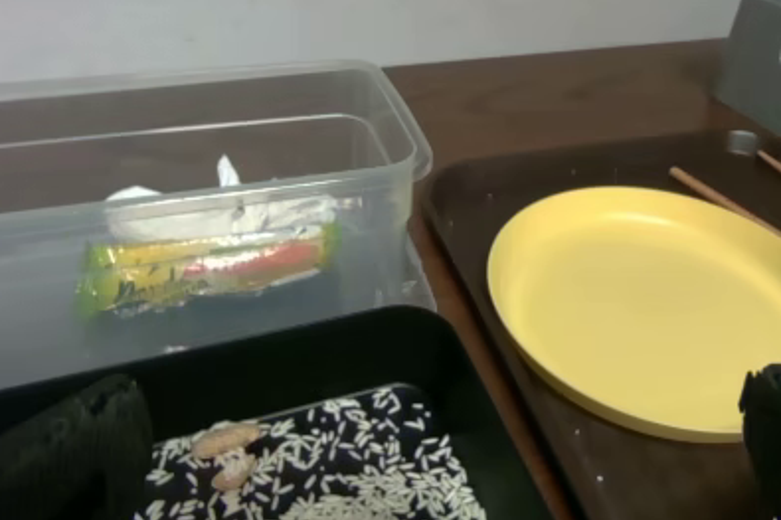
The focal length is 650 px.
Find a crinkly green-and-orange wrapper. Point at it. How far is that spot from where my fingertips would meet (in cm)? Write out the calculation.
Where the fingertips would meet: pixel (436, 404), depth: about 9.5 cm
Crinkly green-and-orange wrapper: pixel (145, 275), depth: about 25.7 cm
Ahead = object depth - fingertip depth = 25.7 - 9.5 = 16.2 cm
Right of the fingertips: about -11.9 cm
Down from the fingertips: about 0.6 cm
Straight-line distance = sqrt(ahead^2 + right^2 + down^2) = sqrt(16.2^2 + (-11.9)^2 + 0.6^2) = 20.1 cm
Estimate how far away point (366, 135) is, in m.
0.361
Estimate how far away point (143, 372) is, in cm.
25.1
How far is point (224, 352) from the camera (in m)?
0.262
